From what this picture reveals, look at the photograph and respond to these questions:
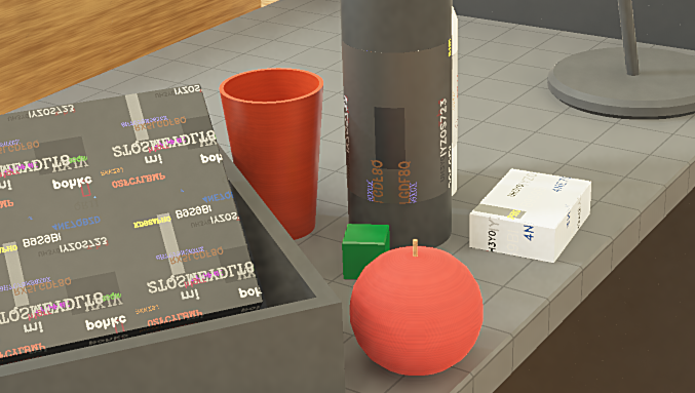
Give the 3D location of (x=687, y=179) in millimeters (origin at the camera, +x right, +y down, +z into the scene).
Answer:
(278, -14, 1016)

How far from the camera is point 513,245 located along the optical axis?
872mm

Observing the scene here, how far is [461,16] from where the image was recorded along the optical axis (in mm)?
1407

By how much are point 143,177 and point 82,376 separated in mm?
155

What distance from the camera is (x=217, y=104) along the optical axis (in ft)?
3.86

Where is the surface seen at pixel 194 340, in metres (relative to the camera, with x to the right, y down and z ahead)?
(-0.080, 0.075, 0.649)

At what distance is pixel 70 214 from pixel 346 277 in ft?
0.68

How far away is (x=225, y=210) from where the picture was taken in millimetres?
750

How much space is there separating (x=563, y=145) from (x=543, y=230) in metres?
0.22

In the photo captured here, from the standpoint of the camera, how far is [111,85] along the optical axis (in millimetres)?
1237

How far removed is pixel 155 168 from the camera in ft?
2.47

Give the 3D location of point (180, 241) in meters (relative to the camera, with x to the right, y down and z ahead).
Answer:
(-0.099, 0.027, 0.735)

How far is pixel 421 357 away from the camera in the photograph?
27.86 inches

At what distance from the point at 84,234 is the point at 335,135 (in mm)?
403

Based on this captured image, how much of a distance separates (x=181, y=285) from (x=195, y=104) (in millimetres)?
123

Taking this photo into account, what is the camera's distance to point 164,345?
0.64m

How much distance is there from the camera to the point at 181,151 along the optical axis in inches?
29.96
